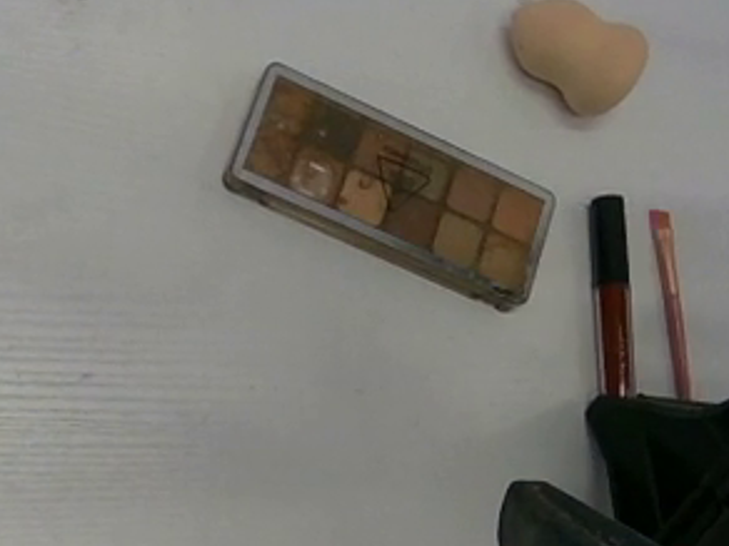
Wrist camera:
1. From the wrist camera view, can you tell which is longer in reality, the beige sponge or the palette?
The palette.
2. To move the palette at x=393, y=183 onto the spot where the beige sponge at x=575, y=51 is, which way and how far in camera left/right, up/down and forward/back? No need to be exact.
Right 7 cm; up 5 cm; forward 0 cm.
